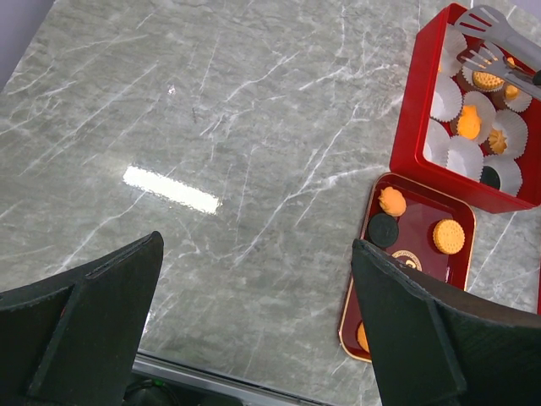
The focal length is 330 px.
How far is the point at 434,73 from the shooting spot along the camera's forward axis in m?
0.436

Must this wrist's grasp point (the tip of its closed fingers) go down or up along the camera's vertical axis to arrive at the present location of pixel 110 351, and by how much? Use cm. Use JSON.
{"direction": "down", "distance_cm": 2.8}

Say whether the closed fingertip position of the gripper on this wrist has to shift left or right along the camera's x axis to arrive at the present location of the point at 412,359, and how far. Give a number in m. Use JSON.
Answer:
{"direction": "right", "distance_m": 0.044}

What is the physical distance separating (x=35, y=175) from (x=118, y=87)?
134mm

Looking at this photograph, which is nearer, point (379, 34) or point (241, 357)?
point (241, 357)

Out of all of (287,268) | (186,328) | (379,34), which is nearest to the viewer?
(186,328)

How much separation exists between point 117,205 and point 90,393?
0.306m

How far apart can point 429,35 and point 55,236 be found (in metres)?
0.550

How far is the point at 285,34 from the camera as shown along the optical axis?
0.454m

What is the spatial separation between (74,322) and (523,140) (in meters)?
0.613

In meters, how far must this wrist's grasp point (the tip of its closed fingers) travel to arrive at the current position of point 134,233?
0.263

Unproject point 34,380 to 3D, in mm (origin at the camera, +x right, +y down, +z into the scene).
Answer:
(-51, 38, 70)

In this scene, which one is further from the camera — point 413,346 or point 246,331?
point 246,331

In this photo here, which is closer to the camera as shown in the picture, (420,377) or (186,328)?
(420,377)

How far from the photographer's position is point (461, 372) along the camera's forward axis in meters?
0.065

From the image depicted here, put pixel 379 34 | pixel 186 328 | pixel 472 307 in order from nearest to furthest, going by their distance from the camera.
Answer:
pixel 472 307
pixel 186 328
pixel 379 34

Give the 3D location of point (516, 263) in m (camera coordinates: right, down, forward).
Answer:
(0.375, 0.088, 0.495)

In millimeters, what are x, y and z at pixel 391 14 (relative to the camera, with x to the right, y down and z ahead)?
(189, -294, 506)

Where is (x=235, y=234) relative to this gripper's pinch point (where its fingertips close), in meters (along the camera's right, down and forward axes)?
(-0.035, 0.018, 0.247)

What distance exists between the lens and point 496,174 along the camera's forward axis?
49.1 cm

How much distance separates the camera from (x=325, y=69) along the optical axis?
461 millimetres

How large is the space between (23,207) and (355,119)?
0.415 metres

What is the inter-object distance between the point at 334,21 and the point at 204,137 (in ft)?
0.865

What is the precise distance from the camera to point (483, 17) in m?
0.433

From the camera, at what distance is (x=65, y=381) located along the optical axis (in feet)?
0.263

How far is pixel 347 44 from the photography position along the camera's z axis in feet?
1.565

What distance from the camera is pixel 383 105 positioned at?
1.564 ft
